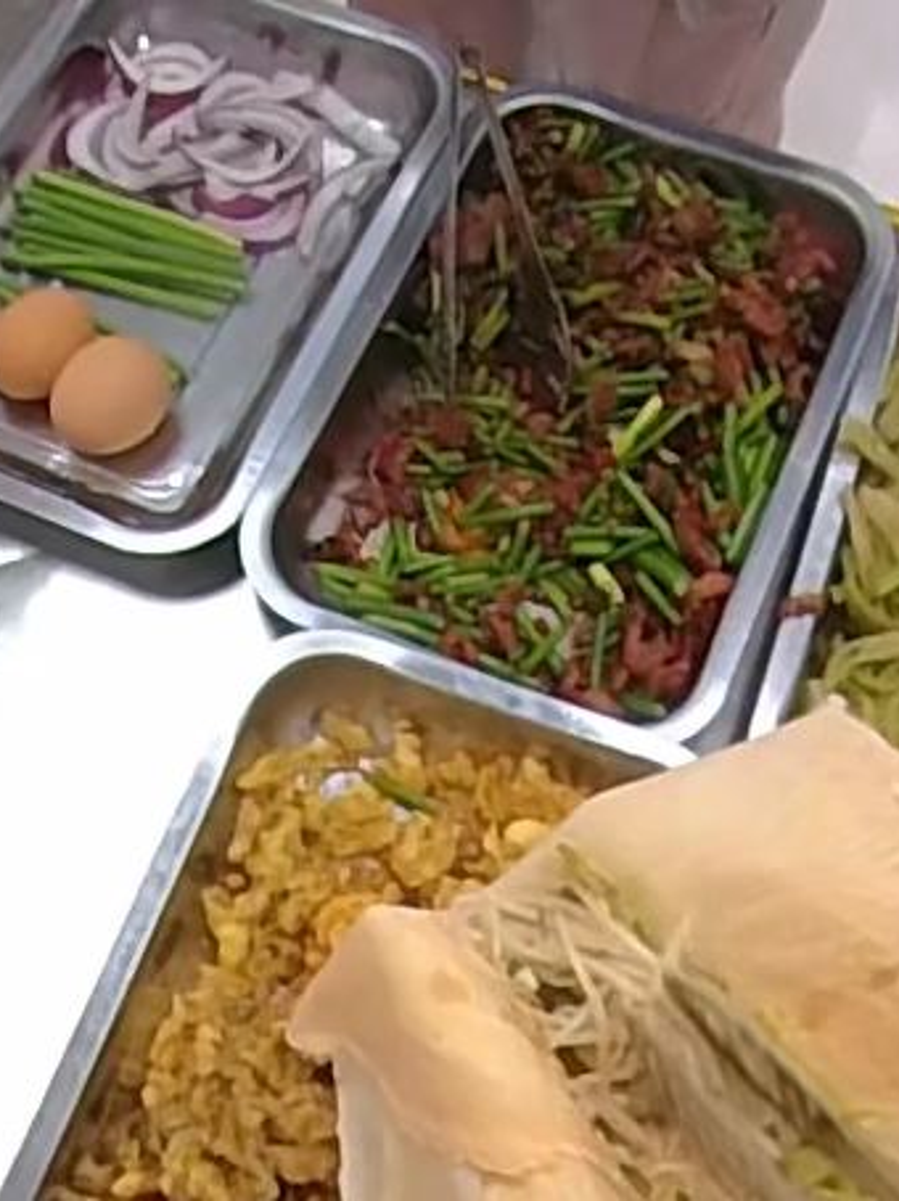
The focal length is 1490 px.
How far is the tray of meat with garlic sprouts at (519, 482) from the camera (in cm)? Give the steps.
Edges: (664, 116), (473, 670)
Physical span ≈ 25.3 cm
Span in pixels = √((664 − 473)² + (670 − 116)²) = 586 px
Depth = focal length × physical span ÷ span in pixels = 1490 × 25.3 ÷ 586 = 64.3 cm
